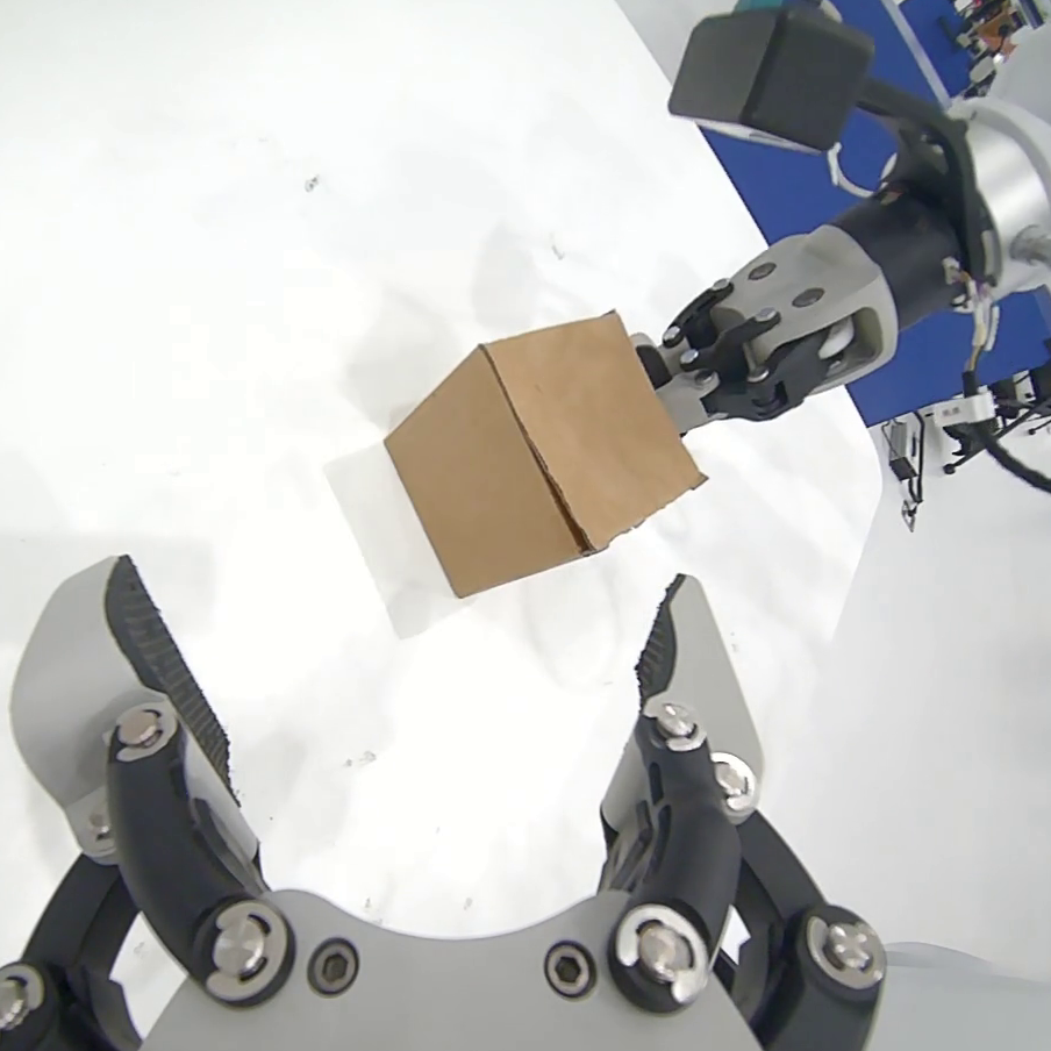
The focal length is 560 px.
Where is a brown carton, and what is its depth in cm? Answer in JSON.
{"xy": [544, 444], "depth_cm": 19.9}
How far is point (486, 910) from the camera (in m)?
0.23
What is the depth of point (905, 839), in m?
1.91
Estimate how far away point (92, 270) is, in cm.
19.9
